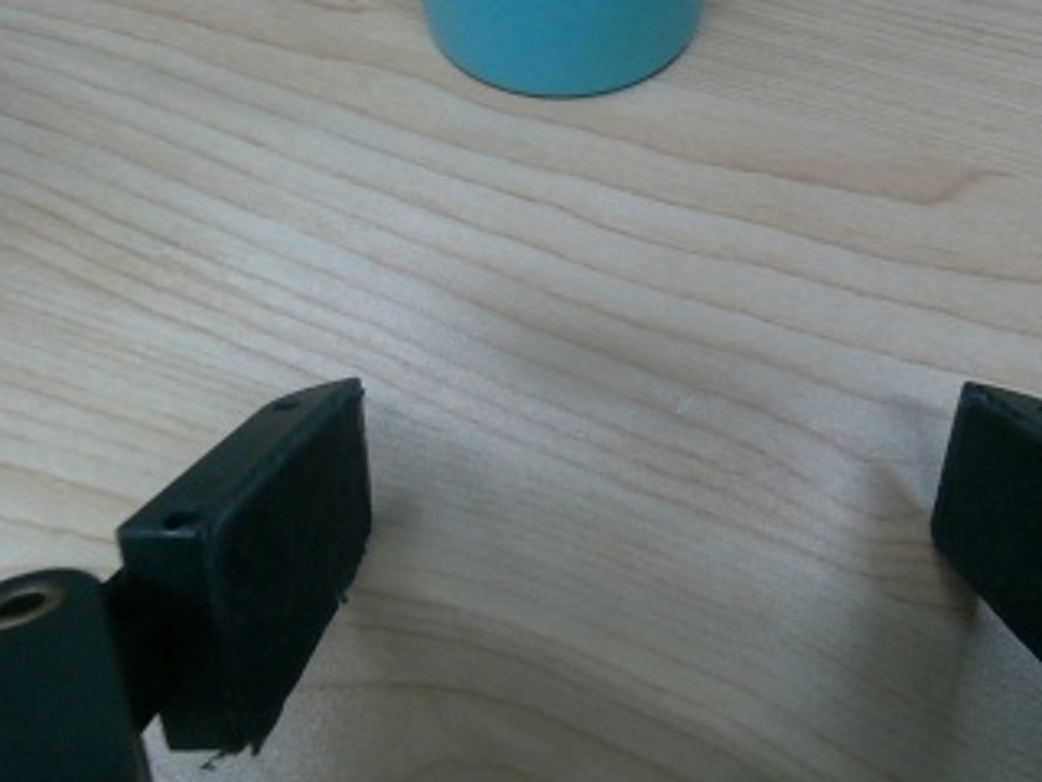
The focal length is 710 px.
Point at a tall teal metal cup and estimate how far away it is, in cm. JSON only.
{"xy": [542, 47], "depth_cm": 13.1}
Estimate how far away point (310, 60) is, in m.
0.149
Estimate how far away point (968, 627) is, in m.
0.095
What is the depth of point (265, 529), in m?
0.065
